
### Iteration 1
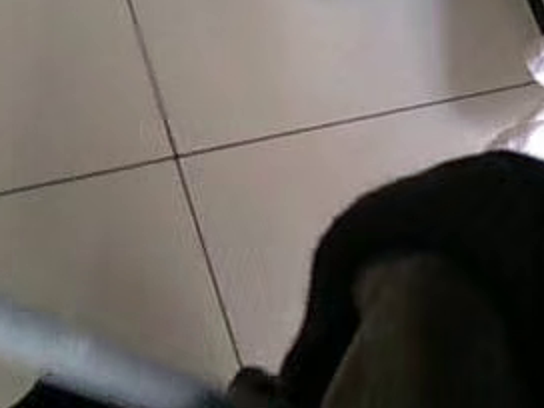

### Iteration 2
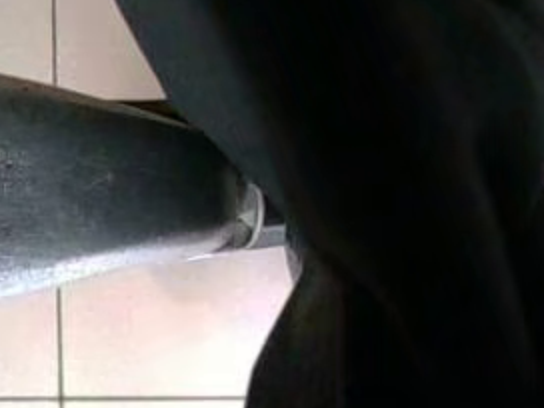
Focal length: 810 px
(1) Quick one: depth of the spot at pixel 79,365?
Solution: roughly 75.7 cm
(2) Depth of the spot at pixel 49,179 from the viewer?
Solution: roughly 24.9 cm
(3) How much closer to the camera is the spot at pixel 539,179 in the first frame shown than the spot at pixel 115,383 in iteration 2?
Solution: 65.8 cm
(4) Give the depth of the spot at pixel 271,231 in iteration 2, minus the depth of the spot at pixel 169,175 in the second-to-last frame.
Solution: -25.8 cm
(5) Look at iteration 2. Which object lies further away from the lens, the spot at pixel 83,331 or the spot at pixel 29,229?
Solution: the spot at pixel 83,331
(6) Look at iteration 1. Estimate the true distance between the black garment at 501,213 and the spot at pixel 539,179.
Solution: roughly 0.8 cm
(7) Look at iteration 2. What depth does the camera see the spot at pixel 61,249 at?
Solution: roughly 25.4 cm
